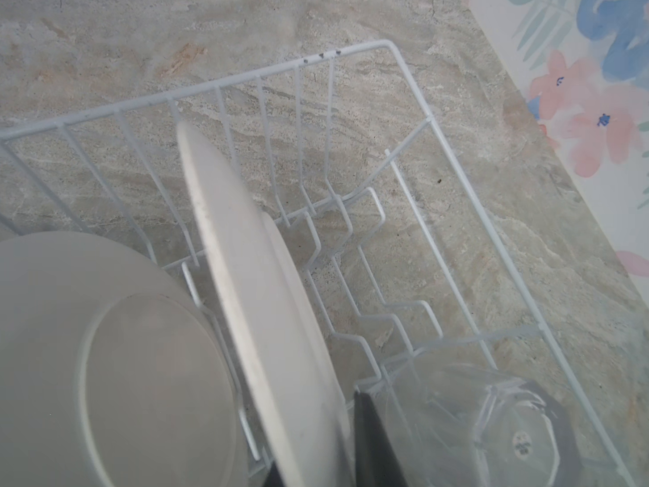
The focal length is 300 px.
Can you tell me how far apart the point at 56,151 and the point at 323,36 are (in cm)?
28.5

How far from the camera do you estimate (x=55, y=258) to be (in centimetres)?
13.0

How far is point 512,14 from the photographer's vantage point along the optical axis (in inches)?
15.01

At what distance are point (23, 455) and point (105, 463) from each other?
2.2 cm

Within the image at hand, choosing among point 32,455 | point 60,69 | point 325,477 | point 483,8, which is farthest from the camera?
point 483,8

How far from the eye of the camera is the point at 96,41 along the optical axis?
0.285 metres

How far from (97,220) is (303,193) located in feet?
0.550

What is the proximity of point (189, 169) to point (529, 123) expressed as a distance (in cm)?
45.9

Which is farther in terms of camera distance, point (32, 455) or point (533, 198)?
point (533, 198)

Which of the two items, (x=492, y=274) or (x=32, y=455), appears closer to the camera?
(x=32, y=455)

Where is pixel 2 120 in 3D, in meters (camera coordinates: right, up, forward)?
(-0.260, 0.094, 0.251)

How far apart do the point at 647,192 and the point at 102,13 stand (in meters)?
0.591

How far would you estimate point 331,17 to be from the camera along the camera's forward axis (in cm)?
35.8

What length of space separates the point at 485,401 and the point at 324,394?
13.2cm

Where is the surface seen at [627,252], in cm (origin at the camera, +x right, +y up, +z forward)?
(36.8, -1.0, 35.4)

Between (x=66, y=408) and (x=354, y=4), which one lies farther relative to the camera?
(x=354, y=4)

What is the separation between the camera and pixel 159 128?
0.276m

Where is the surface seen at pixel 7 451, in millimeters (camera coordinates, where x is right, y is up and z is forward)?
(-89, -55, 88)

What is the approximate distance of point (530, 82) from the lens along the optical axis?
1.268ft

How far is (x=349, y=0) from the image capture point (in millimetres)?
372

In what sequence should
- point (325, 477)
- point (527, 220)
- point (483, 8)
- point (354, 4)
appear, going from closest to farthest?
point (325, 477)
point (527, 220)
point (354, 4)
point (483, 8)

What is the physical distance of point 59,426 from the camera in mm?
99

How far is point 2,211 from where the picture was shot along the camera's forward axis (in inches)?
9.21
